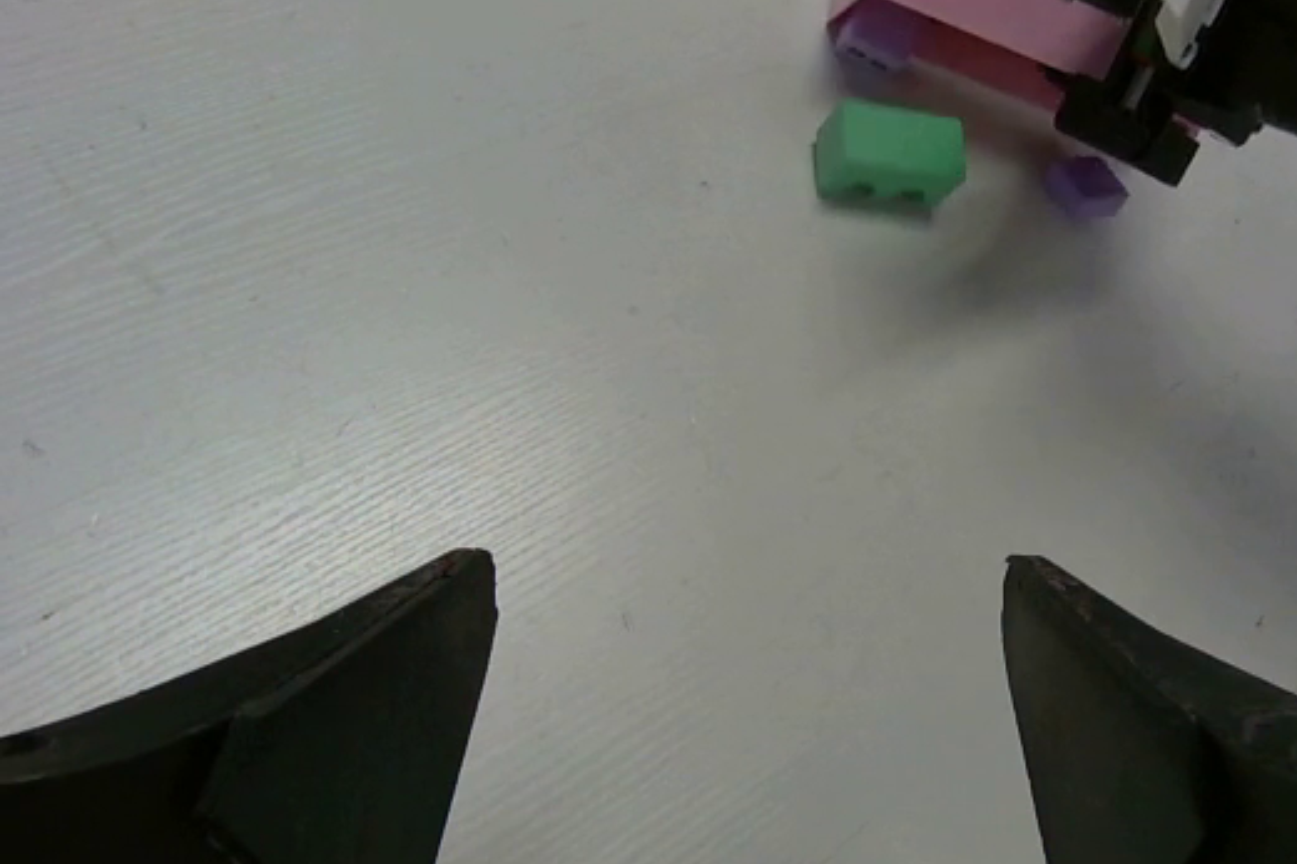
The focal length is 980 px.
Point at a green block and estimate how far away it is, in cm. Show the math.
Position in the image: (877, 155)
Edges: (814, 148), (964, 156)
Span in pixels = √((964 - 814)² + (156 - 148)²) = 150 px
Real span ≈ 6.6 cm
Distance = focal length × real span / span in pixels = 980 × 6.6 / 150 = 43.1 cm
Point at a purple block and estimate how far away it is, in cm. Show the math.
Position in the image: (1081, 183)
Edges: (1061, 162), (1114, 215)
Span in pixels = √((1114 - 1061)² + (215 - 162)²) = 75 px
Real span ≈ 3.9 cm
Distance = focal length × real span / span in pixels = 980 × 3.9 / 75 = 51.0 cm
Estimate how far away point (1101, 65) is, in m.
0.421
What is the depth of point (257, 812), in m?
0.084
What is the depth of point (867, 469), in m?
0.402
